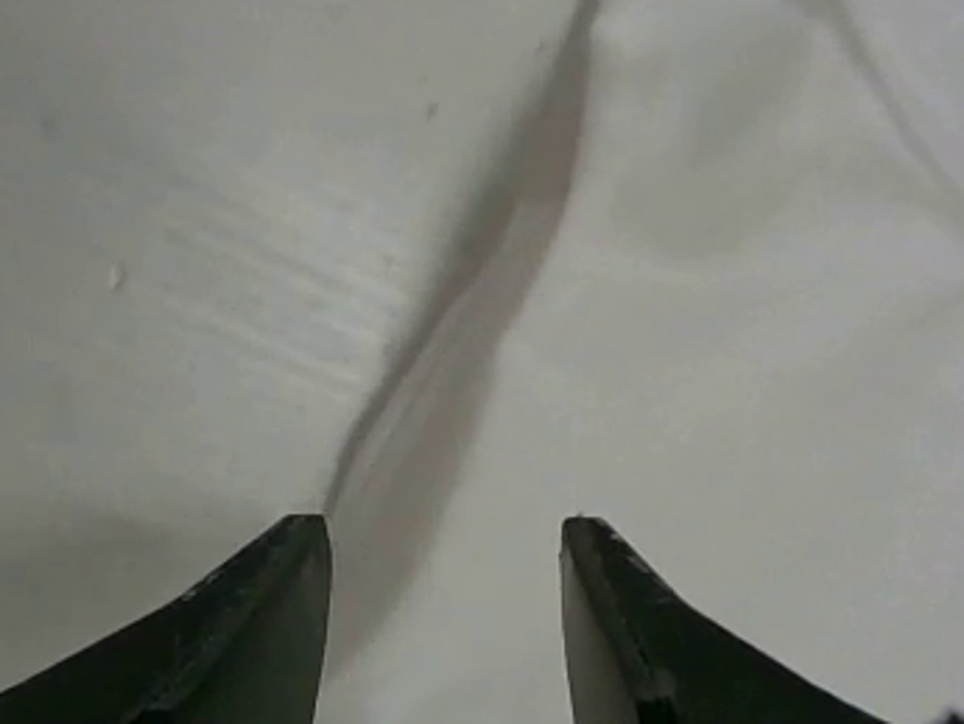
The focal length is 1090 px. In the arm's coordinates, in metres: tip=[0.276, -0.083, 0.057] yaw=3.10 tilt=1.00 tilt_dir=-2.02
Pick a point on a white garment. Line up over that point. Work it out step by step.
White garment: at (889, 362)
Going straight down, the gripper lands at: (303, 516)
Error right in the image ~ 0.150 m
Error up in the image ~ 0.030 m
Image right, in the arm's axes = (cos(yaw), sin(yaw)) = (cos(3.10), sin(3.10)) = (-0.999, 0.042)
Image up, in the arm's axes = (-sin(yaw), cos(yaw)) = (-0.042, -0.999)
Move = error right * image right + error up * image up = 0.150 * (-0.999, 0.042) + 0.030 * (-0.042, -0.999) = (-0.151, -0.024) m
Goal = tip + move = (0.276, -0.083) + (-0.151, -0.024) = (0.125, -0.107) m
Length of the move = sqrt((-0.151)**2 + (-0.024)**2) = 0.153 m
Already lined up (within 0.02 m)? 0.153 >= 0.02, so no
